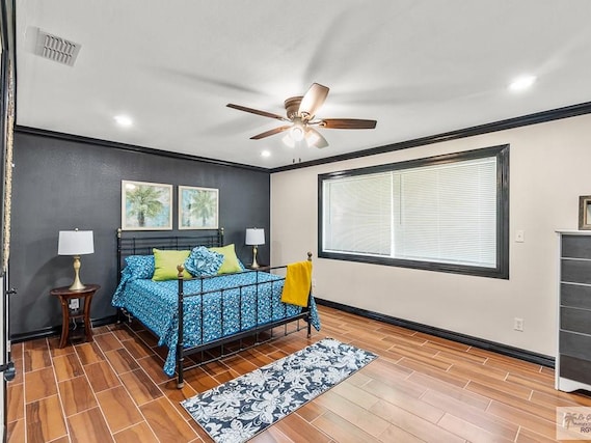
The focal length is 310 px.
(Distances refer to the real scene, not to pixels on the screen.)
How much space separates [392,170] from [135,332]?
3.83m

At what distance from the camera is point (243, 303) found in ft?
10.2

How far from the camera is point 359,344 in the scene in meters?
3.39

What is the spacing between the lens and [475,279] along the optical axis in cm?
332

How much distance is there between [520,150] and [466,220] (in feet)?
2.84

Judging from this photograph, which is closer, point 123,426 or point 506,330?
point 123,426

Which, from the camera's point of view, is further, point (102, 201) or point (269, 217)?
point (269, 217)

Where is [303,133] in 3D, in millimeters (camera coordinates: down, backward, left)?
(-720, -2505, -69)

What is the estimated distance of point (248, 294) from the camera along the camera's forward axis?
3154mm

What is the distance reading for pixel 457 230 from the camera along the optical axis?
11.5 ft

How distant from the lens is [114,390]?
250 centimetres

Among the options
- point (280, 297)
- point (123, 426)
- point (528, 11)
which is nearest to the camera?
point (528, 11)

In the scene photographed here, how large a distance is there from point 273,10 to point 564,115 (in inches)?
111

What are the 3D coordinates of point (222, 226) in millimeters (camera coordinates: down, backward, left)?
(90, -5200, 1223)

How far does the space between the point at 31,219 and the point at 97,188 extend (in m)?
0.74

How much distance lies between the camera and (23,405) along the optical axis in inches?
90.1

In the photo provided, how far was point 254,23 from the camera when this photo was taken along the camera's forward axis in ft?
5.36

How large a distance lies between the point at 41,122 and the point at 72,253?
4.63 feet

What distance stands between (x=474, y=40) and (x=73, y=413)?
3.58m

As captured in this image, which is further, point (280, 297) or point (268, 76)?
point (280, 297)

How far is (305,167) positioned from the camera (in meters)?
5.25

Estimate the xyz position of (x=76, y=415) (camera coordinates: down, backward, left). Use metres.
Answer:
(1.37, -2.19, 1.54)

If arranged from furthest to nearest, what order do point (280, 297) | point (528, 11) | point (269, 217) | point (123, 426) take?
point (269, 217)
point (280, 297)
point (123, 426)
point (528, 11)
